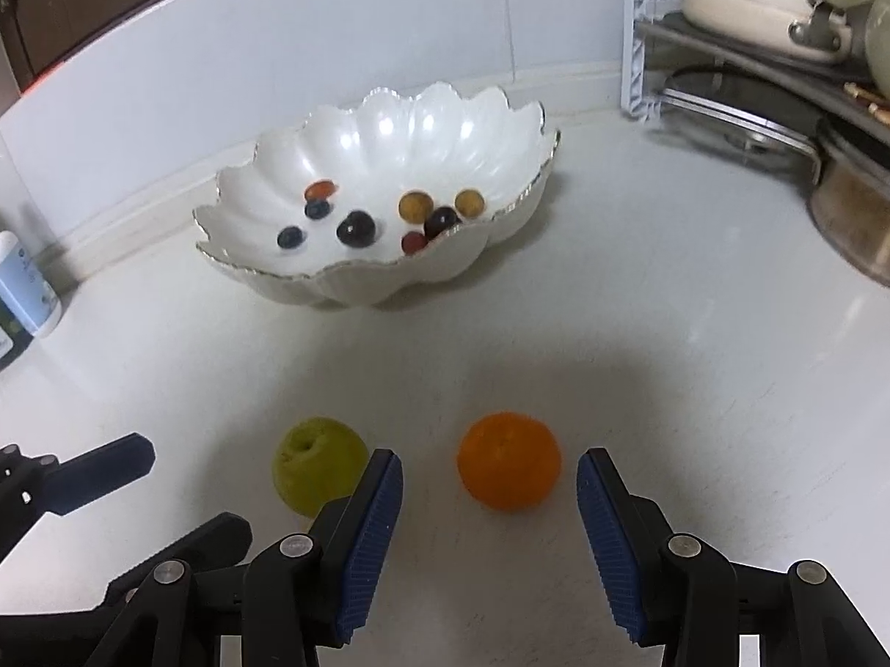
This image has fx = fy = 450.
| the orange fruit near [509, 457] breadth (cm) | 4.4 |
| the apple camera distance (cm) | 17.9 |
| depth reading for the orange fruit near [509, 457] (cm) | 18.2 |
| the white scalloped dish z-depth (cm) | 39.7 |
